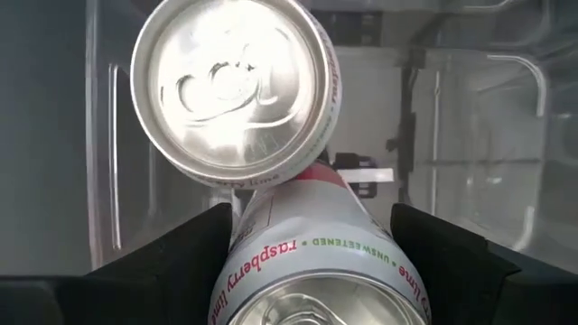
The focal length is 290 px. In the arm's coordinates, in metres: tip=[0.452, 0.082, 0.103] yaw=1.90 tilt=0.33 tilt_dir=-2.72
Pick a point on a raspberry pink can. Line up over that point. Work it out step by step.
Raspberry pink can: at (312, 262)
Going straight down, the gripper lands at: (318, 216)
Error right in the picture ≈ -0.003 m
Error up in the picture ≈ -0.001 m
Picture right, in the arm's axes = (cos(yaw), sin(yaw)) = (cos(1.90), sin(1.90)) = (-0.323, 0.946)
Picture up, in the arm's axes = (-sin(yaw), cos(yaw)) = (-0.946, -0.323)
Move = error right * picture right + error up * picture up = -0.003 * (-0.323, 0.946) + (-0.001) * (-0.946, -0.323) = (0.002, -0.003) m
New position = tip + move = (0.452, 0.082) + (0.002, -0.003) = (0.454, 0.079) m
Length of the move = sqrt(0.002^2 + (-0.003)^2) = 0.004 m
Already lined up (within 0.02 m)? 0.004 < 0.02, so yes
